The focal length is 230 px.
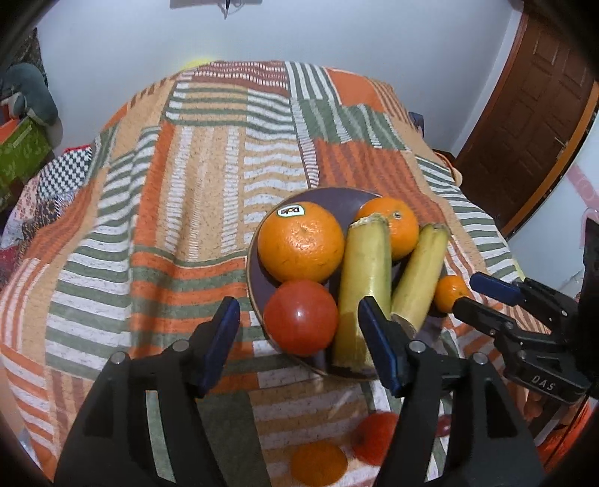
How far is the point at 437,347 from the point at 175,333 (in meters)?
0.226

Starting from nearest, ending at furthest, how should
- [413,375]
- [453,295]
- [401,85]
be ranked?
[413,375]
[453,295]
[401,85]

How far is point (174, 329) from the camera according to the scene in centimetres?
15.5

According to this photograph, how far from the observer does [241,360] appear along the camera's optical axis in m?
0.150

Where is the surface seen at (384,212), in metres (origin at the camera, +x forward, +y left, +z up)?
(0.193, -0.074, 0.026)

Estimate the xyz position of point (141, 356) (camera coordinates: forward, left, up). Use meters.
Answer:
(0.120, 0.114, -0.082)

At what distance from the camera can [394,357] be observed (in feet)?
0.233

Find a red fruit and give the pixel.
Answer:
(374, 438)

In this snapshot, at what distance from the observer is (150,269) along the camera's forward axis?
0.149 m

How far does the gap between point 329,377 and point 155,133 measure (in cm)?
31.0

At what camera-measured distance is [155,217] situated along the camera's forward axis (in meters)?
0.173

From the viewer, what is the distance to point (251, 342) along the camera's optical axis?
16.0 cm

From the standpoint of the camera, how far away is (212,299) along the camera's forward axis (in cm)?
17.5

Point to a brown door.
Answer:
(524,112)

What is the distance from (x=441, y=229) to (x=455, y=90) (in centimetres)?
186.5

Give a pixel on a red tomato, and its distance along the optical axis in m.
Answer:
[299,317], 0.130 m

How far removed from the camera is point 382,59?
96.0 cm

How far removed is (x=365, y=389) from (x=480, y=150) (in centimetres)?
219.9

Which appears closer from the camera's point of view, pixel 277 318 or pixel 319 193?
pixel 277 318

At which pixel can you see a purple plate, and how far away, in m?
[329, 199], 0.239 m

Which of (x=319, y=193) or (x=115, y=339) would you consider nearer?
(x=115, y=339)
